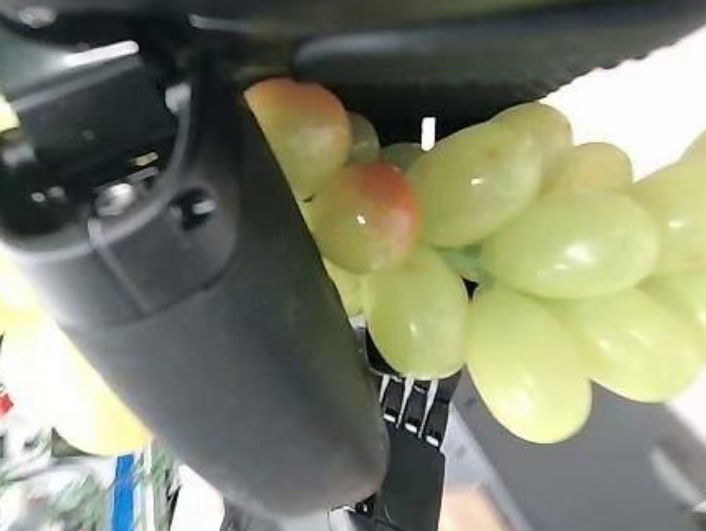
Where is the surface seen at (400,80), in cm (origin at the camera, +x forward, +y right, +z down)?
(7.4, 0.7, -2.7)

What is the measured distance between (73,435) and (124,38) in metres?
0.073

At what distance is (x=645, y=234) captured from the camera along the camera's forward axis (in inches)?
4.25

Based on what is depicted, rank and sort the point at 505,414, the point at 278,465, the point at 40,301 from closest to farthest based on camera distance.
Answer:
the point at 40,301 → the point at 278,465 → the point at 505,414

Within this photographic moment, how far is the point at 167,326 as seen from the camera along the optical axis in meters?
0.056

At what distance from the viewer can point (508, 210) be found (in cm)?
10.9

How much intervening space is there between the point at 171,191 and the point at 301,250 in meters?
0.022

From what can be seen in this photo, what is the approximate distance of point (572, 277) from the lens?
0.109 meters

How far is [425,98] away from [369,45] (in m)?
0.037

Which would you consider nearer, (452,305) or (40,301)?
(40,301)

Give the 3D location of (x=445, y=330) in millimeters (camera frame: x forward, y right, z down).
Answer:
(109, 20, 14)

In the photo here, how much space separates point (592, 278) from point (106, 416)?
3.91 inches

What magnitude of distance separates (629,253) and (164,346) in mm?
94

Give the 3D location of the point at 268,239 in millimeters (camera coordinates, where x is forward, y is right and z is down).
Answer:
(62, -11, -3)

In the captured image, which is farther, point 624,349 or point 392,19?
point 624,349

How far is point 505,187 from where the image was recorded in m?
0.107

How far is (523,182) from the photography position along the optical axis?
10.8 centimetres

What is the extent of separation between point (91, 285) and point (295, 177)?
0.165ft

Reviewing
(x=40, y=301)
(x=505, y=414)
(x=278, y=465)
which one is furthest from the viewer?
(x=505, y=414)

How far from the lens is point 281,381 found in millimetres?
69

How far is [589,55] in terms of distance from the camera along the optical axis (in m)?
0.067

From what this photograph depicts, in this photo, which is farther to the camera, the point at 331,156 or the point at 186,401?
the point at 331,156

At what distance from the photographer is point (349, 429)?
83mm
